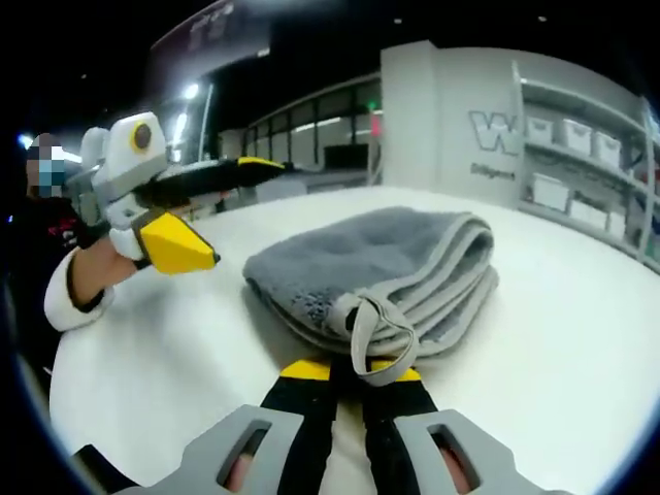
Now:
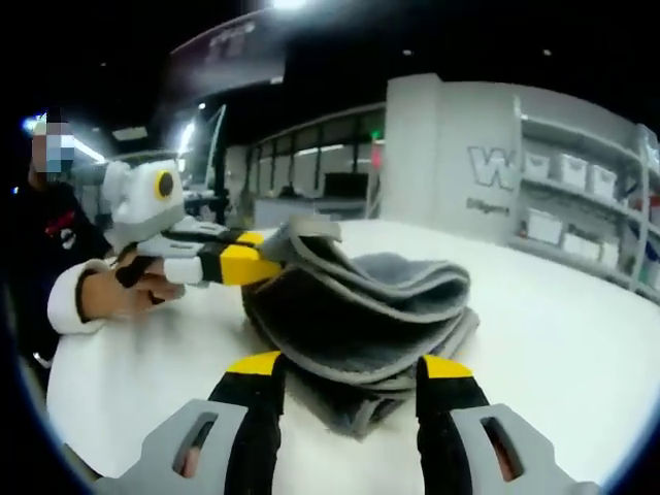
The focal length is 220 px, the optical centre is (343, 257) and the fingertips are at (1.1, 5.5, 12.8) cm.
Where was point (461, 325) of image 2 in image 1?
[481, 286]
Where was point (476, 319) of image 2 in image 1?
[496, 279]
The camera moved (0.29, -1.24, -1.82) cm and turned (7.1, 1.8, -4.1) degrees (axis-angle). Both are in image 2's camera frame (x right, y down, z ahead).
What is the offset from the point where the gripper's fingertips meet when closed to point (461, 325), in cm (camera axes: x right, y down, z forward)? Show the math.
Match in image 1: (481, 286)
Lens distortion: too large to triangulate
Estimated depth ≈ 17.9 cm
Right of the camera ≈ 11.1 cm
Down from the camera ≈ 6.4 cm
From the fingertips = (right, down, depth) - fingertips = (11.1, 6.4, 17.9) - (1.1, 5.5, 12.8) = (10.0, 0.9, 5.1) cm
Would the fingertips close on that exact spot? no
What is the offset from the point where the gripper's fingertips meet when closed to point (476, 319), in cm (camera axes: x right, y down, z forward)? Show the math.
Match in image 1: (496, 279)
Lens distortion: too large to triangulate
Estimated depth ≈ 19.7 cm
Right of the camera ≈ 14.3 cm
Down from the camera ≈ 6.6 cm
From the fingertips = (right, down, depth) - fingertips = (14.3, 6.6, 19.7) - (1.1, 5.5, 12.8) = (13.2, 1.1, 6.9) cm
Would the fingertips close on that exact spot? no
